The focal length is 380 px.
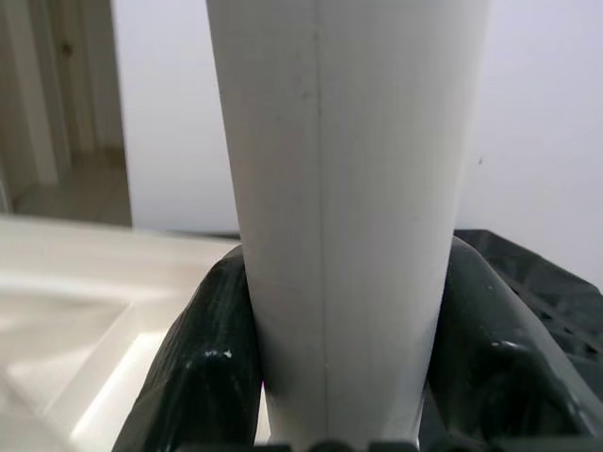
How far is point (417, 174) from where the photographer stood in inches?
2.08

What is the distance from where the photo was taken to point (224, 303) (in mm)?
64

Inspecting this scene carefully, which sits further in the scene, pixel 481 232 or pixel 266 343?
pixel 481 232

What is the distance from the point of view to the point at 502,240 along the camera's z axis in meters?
0.512

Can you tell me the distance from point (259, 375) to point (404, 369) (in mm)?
26

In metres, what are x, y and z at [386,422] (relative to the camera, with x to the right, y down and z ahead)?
(0.016, 0.037, 0.070)

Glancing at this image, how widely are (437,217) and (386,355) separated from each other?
0.024 meters

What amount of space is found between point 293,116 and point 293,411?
0.055 metres

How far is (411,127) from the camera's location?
51mm

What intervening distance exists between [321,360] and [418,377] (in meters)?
0.019

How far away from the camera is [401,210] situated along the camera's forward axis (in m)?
0.053

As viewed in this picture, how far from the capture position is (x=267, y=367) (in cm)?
7.1

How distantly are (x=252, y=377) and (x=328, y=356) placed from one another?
14mm

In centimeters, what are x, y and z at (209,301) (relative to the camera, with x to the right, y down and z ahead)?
(-1.6, 1.4, 6.4)

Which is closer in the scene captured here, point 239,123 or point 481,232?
point 239,123

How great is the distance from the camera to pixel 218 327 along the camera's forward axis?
6.0 cm

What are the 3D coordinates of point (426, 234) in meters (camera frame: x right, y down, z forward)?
(0.018, 0.002, 0.055)

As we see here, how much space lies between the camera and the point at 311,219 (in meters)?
0.054

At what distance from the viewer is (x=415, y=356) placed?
65 mm

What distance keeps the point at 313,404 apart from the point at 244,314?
0.022 metres

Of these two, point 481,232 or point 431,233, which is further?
point 481,232
